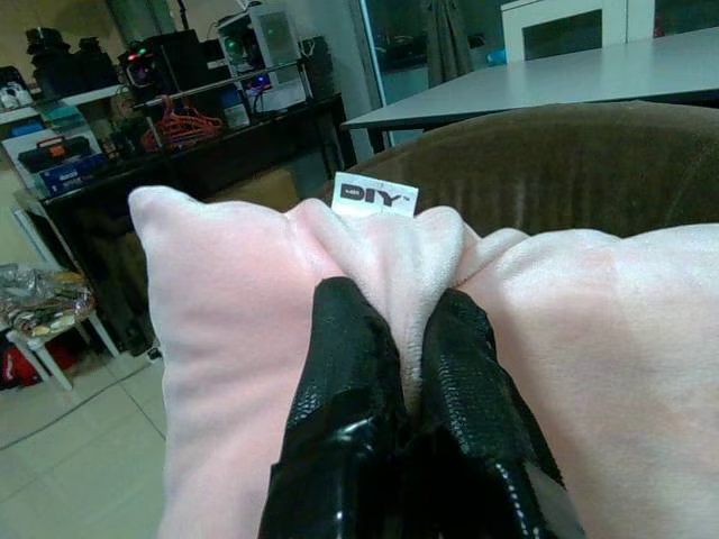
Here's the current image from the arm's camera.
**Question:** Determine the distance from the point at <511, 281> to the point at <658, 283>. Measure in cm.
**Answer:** About 3.6 centimeters.

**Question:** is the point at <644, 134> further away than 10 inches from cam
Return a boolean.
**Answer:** True

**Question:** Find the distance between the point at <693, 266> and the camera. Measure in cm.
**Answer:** About 11.2 centimeters.

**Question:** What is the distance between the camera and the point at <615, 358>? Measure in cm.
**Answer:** About 10.3 centimeters.

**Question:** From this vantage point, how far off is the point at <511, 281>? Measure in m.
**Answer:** About 0.112 meters.

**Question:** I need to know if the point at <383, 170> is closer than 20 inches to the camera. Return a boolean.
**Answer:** False

